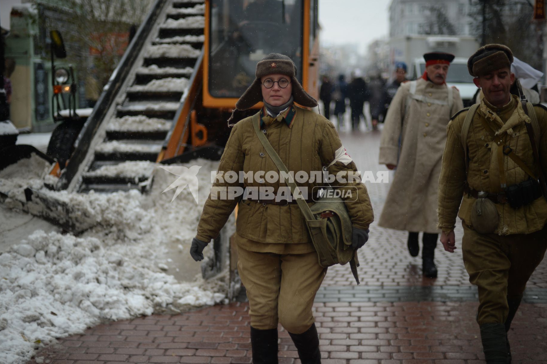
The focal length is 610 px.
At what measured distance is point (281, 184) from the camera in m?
3.20

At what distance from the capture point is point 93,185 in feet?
22.9

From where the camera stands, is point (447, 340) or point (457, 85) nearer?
point (447, 340)

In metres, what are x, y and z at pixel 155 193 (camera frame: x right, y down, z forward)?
(-1.29, 0.12, 6.62)

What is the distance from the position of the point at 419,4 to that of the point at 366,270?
129 ft

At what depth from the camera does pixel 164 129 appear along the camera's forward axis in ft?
25.6

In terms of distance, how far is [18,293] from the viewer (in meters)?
4.45

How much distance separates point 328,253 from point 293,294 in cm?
29

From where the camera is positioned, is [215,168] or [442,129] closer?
[442,129]

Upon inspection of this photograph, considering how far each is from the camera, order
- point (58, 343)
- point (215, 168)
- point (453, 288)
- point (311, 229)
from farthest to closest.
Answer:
1. point (215, 168)
2. point (453, 288)
3. point (58, 343)
4. point (311, 229)

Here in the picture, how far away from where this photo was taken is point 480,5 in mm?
21576

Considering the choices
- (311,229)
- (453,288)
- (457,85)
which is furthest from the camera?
(457,85)

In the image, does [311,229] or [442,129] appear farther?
[442,129]

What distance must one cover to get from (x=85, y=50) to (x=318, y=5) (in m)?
10.5

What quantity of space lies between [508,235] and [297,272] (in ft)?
3.88

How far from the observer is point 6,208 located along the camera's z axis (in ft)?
18.9

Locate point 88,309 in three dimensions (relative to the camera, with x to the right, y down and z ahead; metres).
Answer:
(-1.40, 0.97, 4.61)

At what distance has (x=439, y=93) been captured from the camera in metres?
5.65

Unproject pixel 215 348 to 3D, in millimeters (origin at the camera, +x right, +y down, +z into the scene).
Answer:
(-405, 1157, 4227)

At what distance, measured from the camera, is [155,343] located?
4313 millimetres

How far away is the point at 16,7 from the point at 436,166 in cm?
970

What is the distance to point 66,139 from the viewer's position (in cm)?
799

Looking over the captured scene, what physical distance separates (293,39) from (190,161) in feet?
6.93
